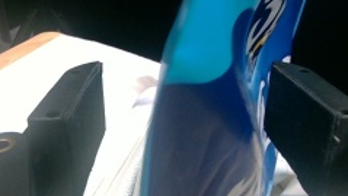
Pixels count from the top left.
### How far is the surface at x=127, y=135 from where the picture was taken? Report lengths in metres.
approx. 0.321 m

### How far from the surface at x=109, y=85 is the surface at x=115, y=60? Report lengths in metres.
approx. 0.060 m

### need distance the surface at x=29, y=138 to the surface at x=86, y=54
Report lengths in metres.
approx. 0.390 m

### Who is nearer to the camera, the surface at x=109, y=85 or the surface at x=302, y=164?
the surface at x=302, y=164

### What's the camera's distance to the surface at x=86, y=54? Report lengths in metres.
approx. 0.446 m

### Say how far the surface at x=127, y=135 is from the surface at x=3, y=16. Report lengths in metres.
approx. 1.216 m

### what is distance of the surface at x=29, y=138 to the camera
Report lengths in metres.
approx. 0.074 m

